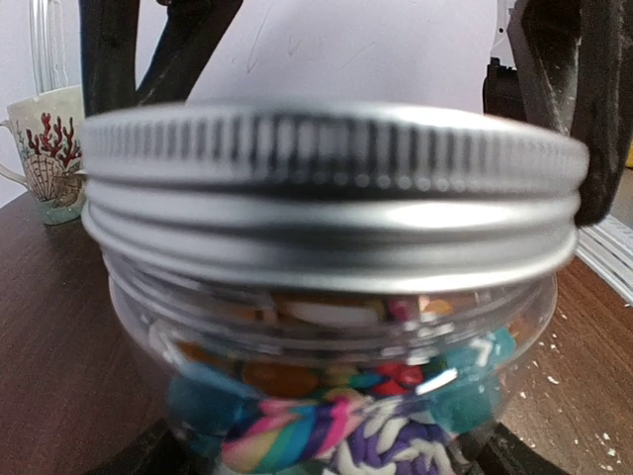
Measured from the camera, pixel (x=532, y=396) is 121 millimetres away.
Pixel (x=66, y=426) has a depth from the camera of 101 millimetres.
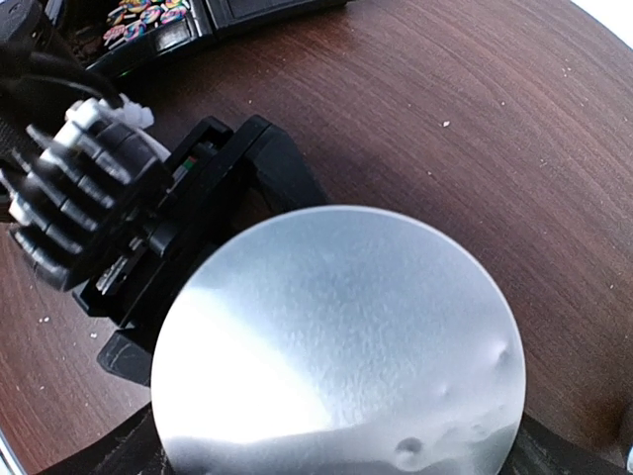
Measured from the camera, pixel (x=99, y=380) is 168 millimetres away.
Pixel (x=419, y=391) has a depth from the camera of 61 millimetres.
